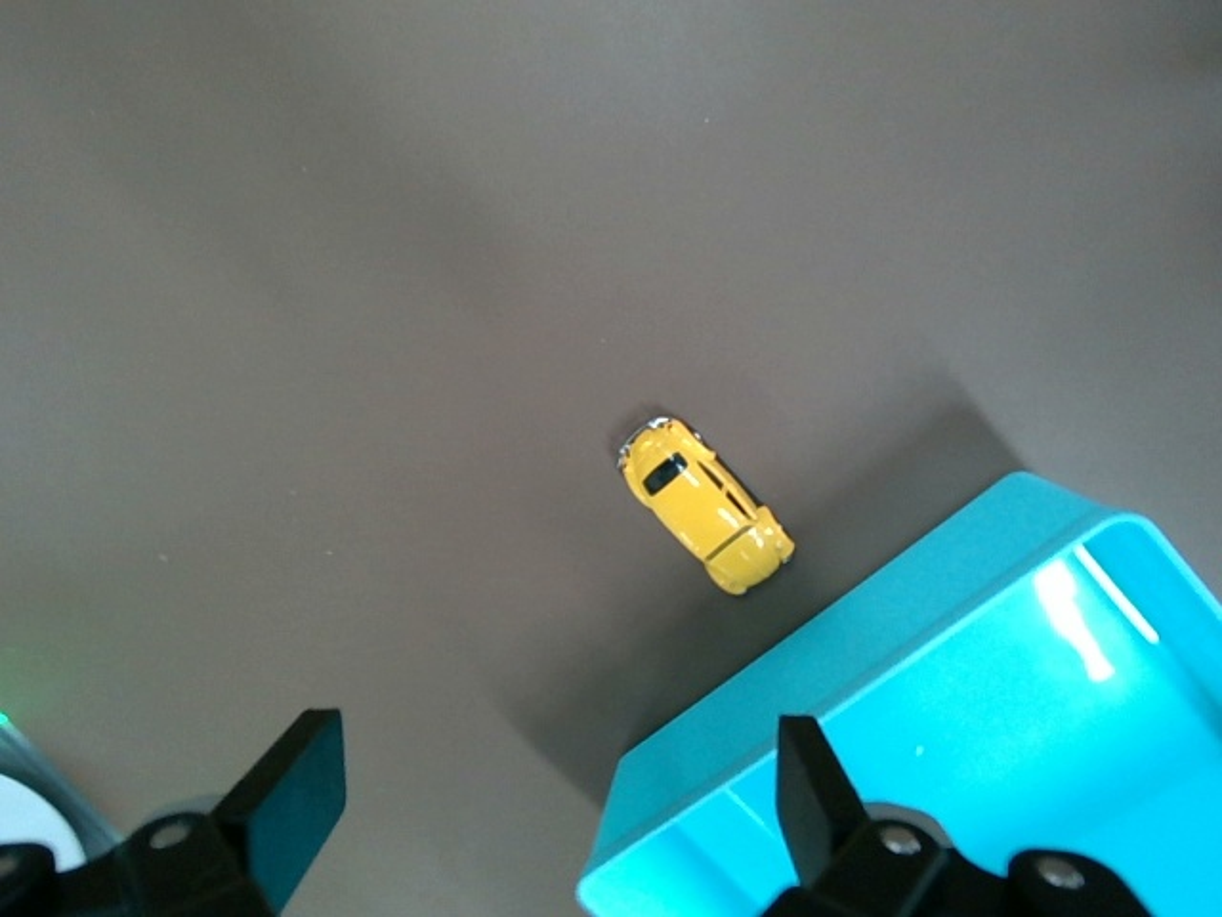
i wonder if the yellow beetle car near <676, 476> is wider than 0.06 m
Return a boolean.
false
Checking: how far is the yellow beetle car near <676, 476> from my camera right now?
~38.4 cm
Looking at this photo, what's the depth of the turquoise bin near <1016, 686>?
~42.7 cm
